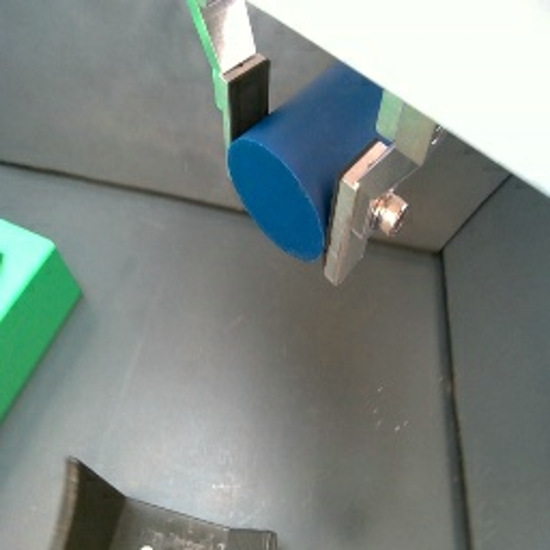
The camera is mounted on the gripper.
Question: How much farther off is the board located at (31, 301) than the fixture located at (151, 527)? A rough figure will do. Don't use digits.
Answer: Four centimetres.

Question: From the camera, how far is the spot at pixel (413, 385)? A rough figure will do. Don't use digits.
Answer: Twenty-six centimetres.

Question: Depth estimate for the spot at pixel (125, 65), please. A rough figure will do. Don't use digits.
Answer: Thirty-three centimetres.

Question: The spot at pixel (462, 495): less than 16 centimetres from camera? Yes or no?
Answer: No.

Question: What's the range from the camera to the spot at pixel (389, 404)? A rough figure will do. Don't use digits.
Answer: Twenty-five centimetres.

